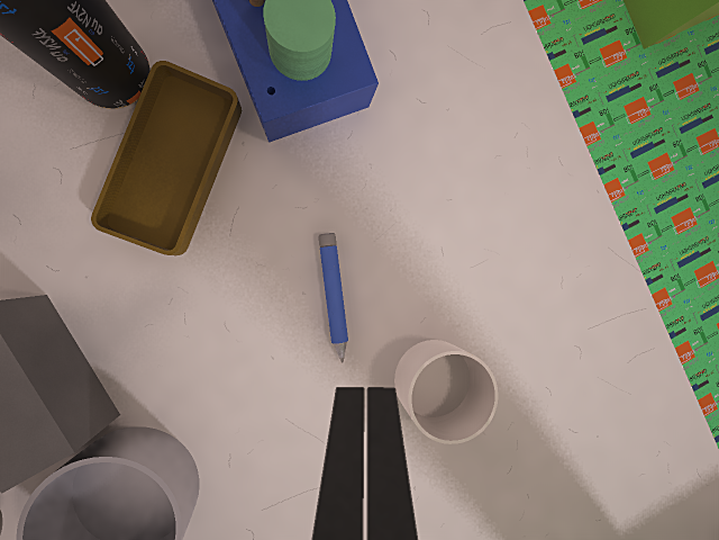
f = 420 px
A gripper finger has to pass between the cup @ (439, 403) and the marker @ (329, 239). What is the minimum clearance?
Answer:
4.2 cm
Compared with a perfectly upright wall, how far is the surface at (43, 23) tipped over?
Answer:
0 degrees
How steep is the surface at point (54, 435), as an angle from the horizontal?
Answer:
0 degrees
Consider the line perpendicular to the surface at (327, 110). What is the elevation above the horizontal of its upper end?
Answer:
0 degrees
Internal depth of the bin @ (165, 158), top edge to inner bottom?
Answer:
1.7 cm
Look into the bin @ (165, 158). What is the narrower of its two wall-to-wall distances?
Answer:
5.4 cm
